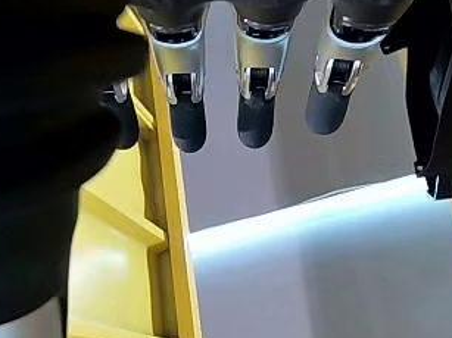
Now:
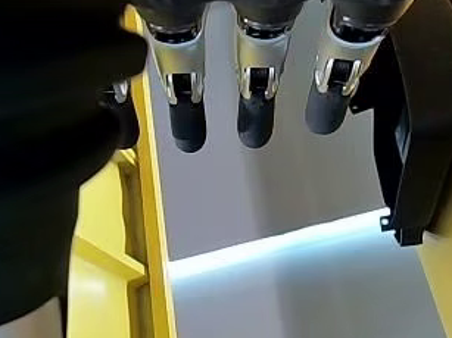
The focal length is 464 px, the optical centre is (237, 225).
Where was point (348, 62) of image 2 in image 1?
on the gripper
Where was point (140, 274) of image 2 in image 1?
[161, 239]
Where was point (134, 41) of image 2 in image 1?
on the gripper
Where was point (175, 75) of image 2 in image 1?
on the gripper
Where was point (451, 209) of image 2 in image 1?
out of view
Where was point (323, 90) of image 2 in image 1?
on the gripper
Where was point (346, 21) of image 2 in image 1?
on the gripper
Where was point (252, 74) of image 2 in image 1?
on the gripper
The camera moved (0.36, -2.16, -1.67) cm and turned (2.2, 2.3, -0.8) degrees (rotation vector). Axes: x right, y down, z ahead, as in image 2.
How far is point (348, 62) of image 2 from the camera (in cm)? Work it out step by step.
In image 1: it moves with the camera, so can't triangulate
Estimated depth ~ 13.8 cm
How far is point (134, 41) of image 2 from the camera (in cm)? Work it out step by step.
In image 1: it moves with the camera, so can't triangulate
Estimated depth ~ 6.1 cm
